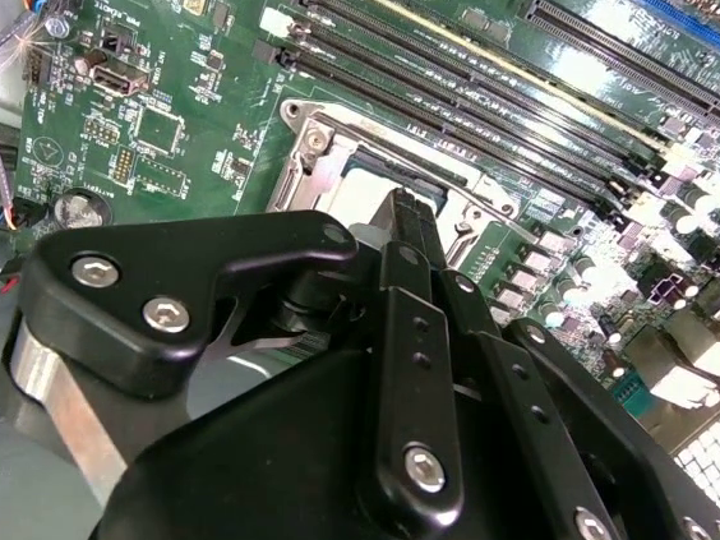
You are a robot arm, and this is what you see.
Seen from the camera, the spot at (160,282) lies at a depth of 8 cm.
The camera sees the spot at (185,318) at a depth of 7 cm.
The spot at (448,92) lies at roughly 18 cm from the camera.
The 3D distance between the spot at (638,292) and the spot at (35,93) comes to 26 cm.
